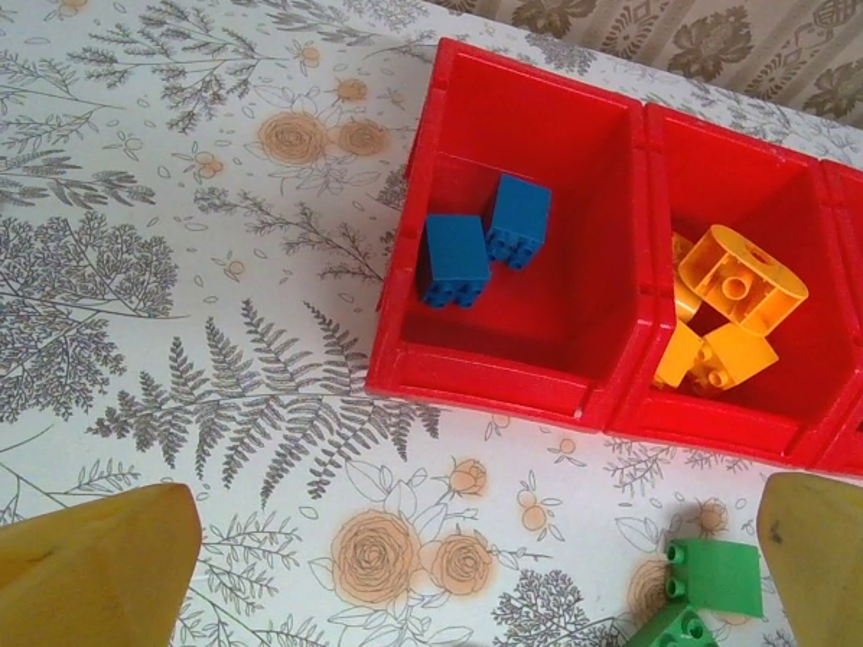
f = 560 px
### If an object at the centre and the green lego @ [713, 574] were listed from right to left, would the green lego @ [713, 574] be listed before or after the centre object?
Before

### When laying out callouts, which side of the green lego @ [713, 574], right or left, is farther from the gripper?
Right

